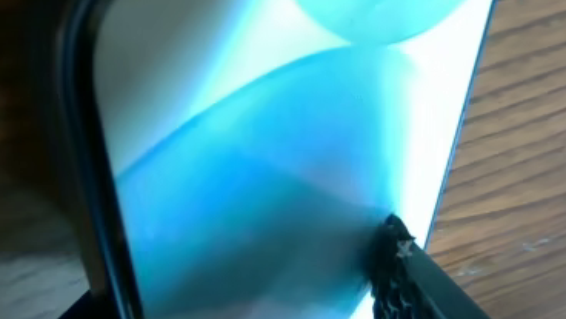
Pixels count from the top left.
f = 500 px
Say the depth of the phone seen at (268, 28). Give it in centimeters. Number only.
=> 6.0
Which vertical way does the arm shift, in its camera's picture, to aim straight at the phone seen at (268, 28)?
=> up
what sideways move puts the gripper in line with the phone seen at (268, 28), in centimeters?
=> 0.3 right
